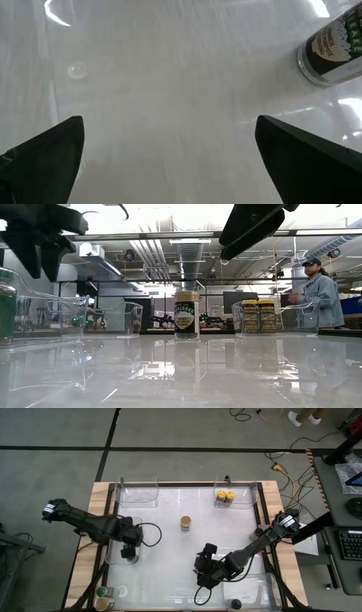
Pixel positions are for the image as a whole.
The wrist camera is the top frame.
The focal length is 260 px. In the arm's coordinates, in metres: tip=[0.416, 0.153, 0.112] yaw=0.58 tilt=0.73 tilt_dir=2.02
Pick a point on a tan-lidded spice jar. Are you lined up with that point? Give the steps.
Tan-lidded spice jar: pixel (353, 30)
Where the gripper would land if lowered vertically: (146, 158)
Error right in the image ≈ 0.160 m
Error up in the image ≈ 0.096 m
Image right, in the arm's axes = (cos(yaw), sin(yaw)) = (cos(0.58), sin(0.58)) = (0.836, 0.548)
Image up, in the arm's axes = (-sin(yaw), cos(yaw)) = (-0.548, 0.836)
Move = error right * image right + error up * image up = 0.160 * (0.836, 0.548) + 0.096 * (-0.548, 0.836) = (0.081, 0.168) m
Goal = tip + move = (0.416, 0.153) + (0.081, 0.168) = (0.497, 0.321) m
Length of the move = sqrt(0.081^2 + 0.168^2) = 0.187 m
Lined up (within 0.02 m)? 0.187 >= 0.02, so no
